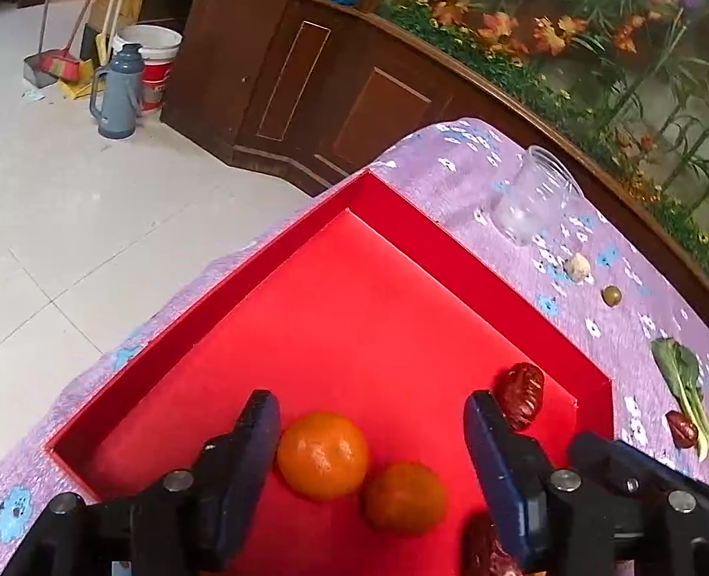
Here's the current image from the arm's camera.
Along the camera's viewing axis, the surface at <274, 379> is 17 cm out.
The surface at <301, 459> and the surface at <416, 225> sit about 17 cm from each other.
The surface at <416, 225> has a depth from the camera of 26 cm.
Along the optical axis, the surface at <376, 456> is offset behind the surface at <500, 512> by 10 cm.
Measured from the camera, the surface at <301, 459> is 14 cm away.
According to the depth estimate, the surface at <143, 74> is 127 cm from the camera.
